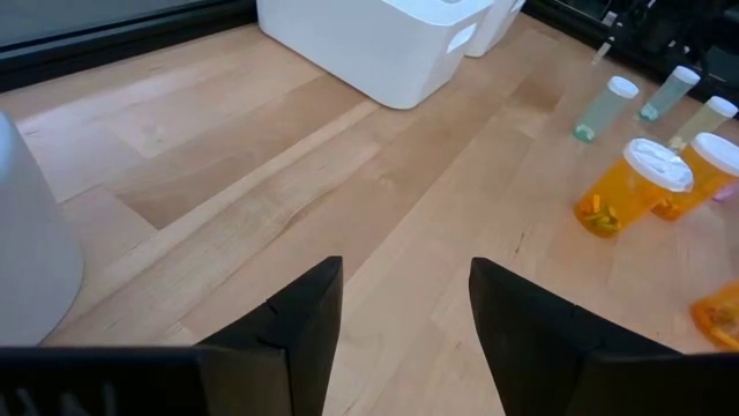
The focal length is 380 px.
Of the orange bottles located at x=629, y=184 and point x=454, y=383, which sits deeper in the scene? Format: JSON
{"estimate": "orange bottles located at x=629, y=184"}

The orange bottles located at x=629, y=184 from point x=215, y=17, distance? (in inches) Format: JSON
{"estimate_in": 14.2}

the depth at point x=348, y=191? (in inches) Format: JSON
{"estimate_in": 9.7}

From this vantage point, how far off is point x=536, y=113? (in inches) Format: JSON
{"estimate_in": 15.4}

